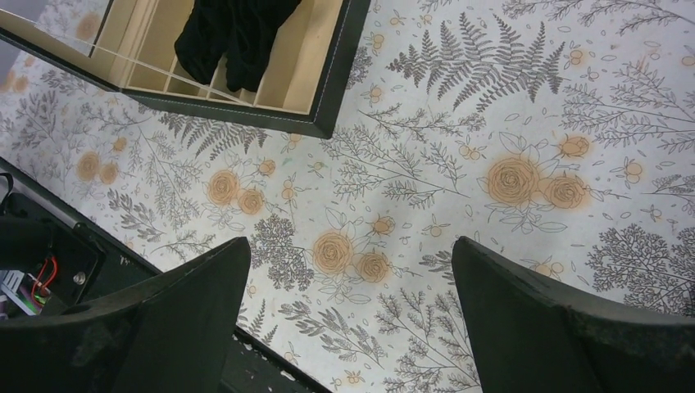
What's the depth to the point at x=428, y=66 (centimetres)? No need to be exact. Answer in a sentence.

I'd say 34 centimetres.

Tell me the distance from the viewpoint to the point at x=274, y=83. Report lengths in centimetres. No need to be exact. Tell me briefly.

Roughly 36 centimetres.

In this picture, how far from the camera is the point at x=53, y=52 (centimetres)? No need to be exact. Answer in a sentence.

The point at x=53, y=52 sits about 35 centimetres away.

Please report the distance between the lens and the point at x=99, y=225. Report lengths in centimetres. No need to be exact. Answer in a sentence.

Its depth is about 43 centimetres.

Could you check which is nearer to the camera, the point at x=247, y=205 or the point at x=595, y=78? Answer in a sentence.

The point at x=595, y=78 is closer to the camera.

Distance of the point at x=575, y=328 from the lens (centimetres)? No need to be exact. Tell me briefly.

Around 7 centimetres.

I'm wondering how far the point at x=274, y=83 is from the point at x=595, y=78. Report lengths in centimetres. No need to be exact. Tell me briefly.

approx 29 centimetres

